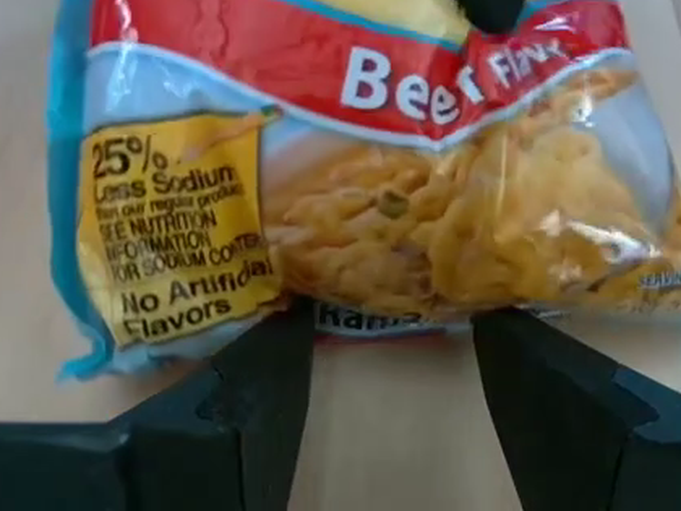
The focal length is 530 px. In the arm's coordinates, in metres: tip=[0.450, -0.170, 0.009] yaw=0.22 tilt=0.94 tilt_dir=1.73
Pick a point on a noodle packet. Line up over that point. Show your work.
Noodle packet: at (383, 161)
Where the gripper would land: (392, 316)
Error right in the picture: about -0.006 m
Error up in the picture: about 0.012 m
Picture right, in the arm's axes = (cos(yaw), sin(yaw)) = (cos(0.22), sin(0.22)) = (0.976, 0.218)
Picture up, in the arm's axes = (-sin(yaw), cos(yaw)) = (-0.218, 0.976)
Move = error right * picture right + error up * picture up = -0.006 * (0.976, 0.218) + 0.012 * (-0.218, 0.976) = (-0.008, 0.010) m
Goal = tip + move = (0.450, -0.170) + (-0.008, 0.010) = (0.442, -0.160) m
Distance to move = sqrt((-0.008)^2 + 0.010^2) = 0.013 m
Lined up already (within 0.02 m)? 0.013 < 0.02, so yes
